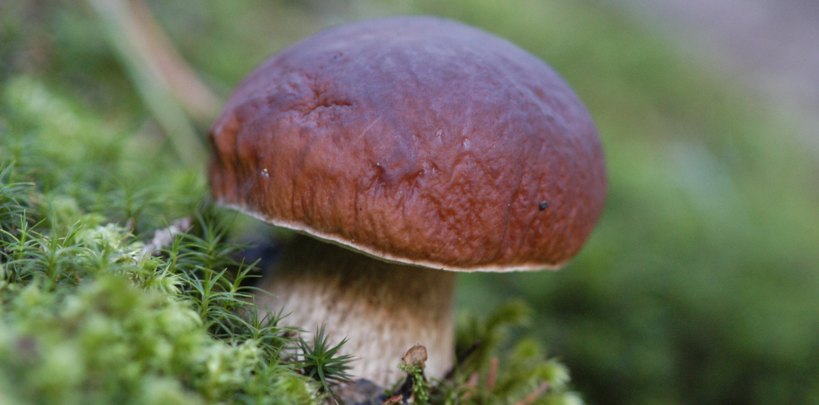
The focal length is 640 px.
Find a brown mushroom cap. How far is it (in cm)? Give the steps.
Position in the image: (413, 148)
Edge pixels: (217, 119), (604, 174)
Span in pixels = √((604 − 217)² + (174 − 119)²) = 391 px
True span ≈ 7.2 cm
Depth = focal length × true span ÷ span in pixels = 640 × 7.2 ÷ 391 = 11.8 cm
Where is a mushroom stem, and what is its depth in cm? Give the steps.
Position in the image: (365, 306)
Edge pixels: (272, 272), (452, 340)
Span in pixels = √((452 − 272)² + (340 − 272)²) = 192 px
True span ≈ 4.2 cm
Depth = focal length × true span ÷ span in pixels = 640 × 4.2 ÷ 192 = 14.0 cm
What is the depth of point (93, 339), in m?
0.082
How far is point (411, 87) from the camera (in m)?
0.118
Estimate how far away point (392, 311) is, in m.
0.141
